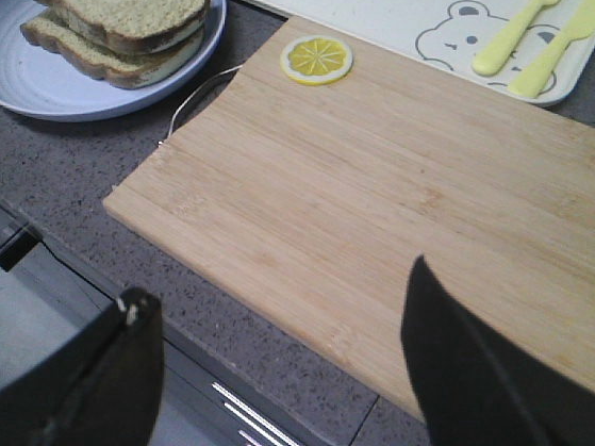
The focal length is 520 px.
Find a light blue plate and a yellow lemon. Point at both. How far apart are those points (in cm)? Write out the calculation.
Light blue plate: pixel (29, 79), depth ≈ 45.9 cm
Yellow lemon: pixel (315, 60), depth ≈ 42.4 cm
Gap in the image plane ≈ 24.6 cm
Depth gap = 45.9 − 42.4 = 3.5 cm
Straight-line distance = √(gap in the image plane² + depth gap²) = √(24.6² + 3.5²) = 24.8 cm
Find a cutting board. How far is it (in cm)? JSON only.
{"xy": [298, 195], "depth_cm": 35.3}
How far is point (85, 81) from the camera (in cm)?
45.2
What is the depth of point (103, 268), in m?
0.348
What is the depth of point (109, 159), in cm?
40.4
